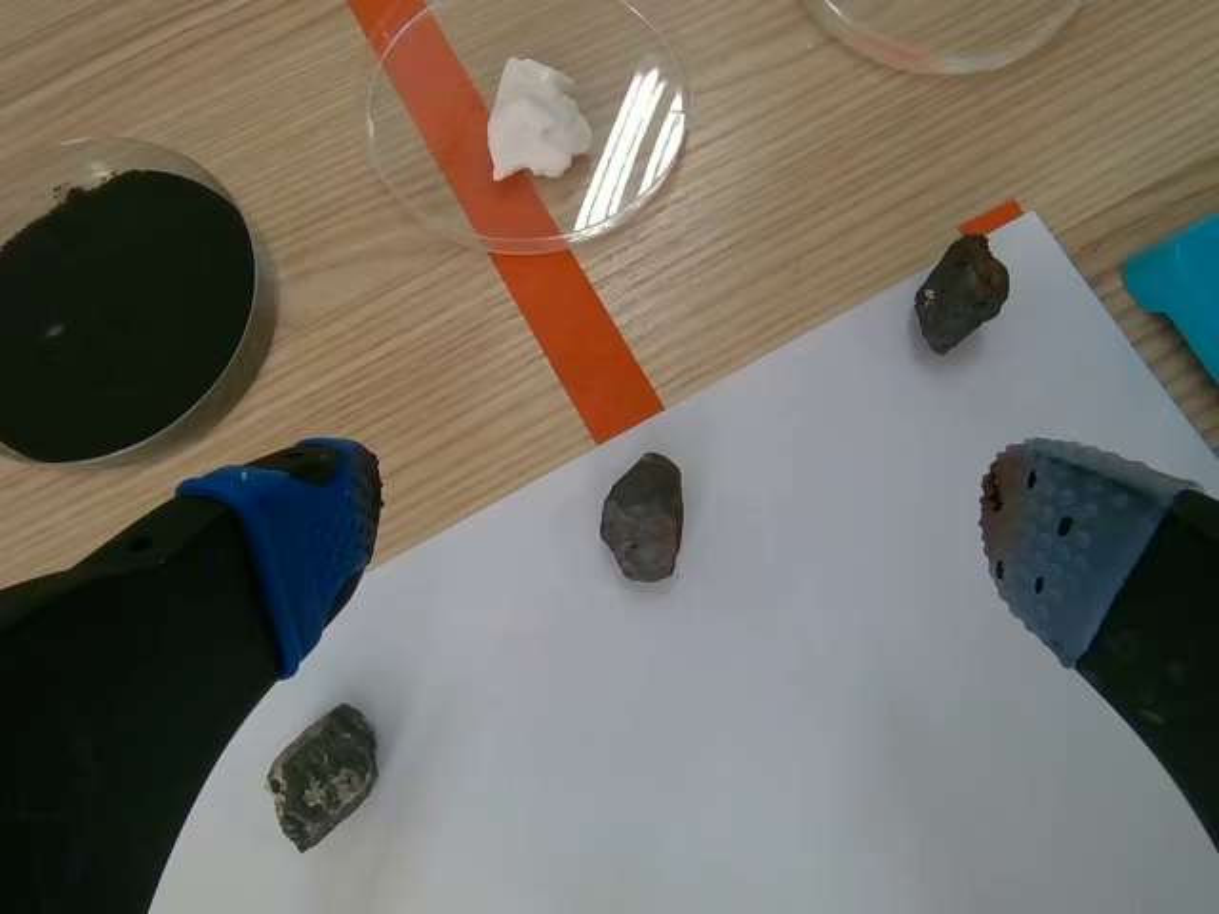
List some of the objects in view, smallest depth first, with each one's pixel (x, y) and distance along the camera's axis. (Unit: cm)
dark rock: [322, 775], 15.3 cm
dark rock: [642, 515], 16.1 cm
white paper sheet: [835, 705], 17.7 cm
dark rock: [968, 288], 18.0 cm
clear petri dish: [90, 374], 19.3 cm
white chunk: [534, 124], 19.5 cm
black powder: [124, 303], 19.7 cm
orange tape strip: [572, 326], 19.8 cm
orange tape strip: [1008, 212], 20.5 cm
clear petri dish: [437, 73], 21.5 cm

